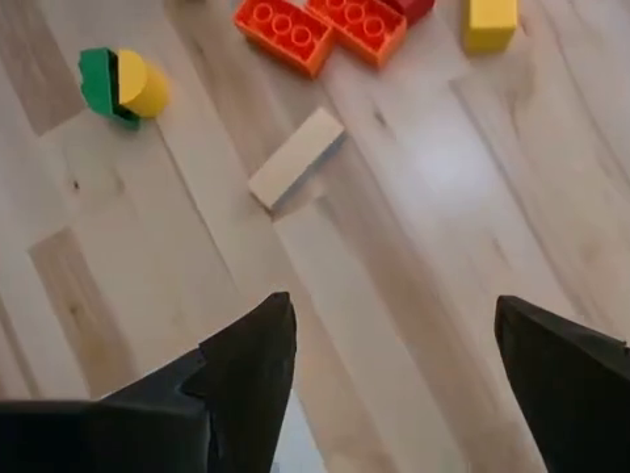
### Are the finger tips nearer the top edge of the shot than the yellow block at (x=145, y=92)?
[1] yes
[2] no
2

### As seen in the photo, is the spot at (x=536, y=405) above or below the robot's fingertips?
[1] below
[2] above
1

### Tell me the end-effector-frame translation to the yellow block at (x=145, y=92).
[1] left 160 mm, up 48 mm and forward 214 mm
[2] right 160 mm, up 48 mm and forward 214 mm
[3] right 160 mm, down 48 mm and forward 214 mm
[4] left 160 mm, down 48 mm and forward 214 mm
1

